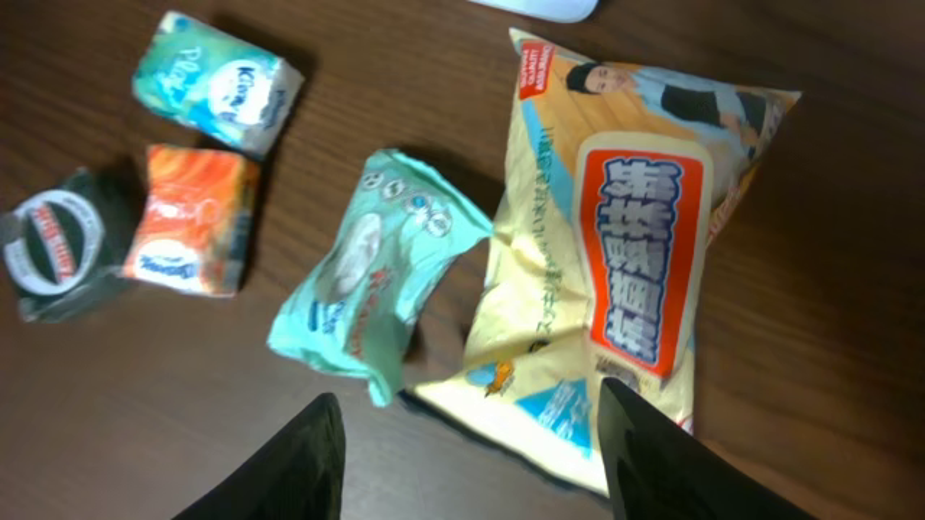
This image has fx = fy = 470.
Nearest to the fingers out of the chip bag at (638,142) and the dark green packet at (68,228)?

chip bag

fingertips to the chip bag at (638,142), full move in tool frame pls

right 0.068 m, up 0.037 m, forward 0.108 m

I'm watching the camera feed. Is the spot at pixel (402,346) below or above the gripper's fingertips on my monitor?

above

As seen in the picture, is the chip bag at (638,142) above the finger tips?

yes

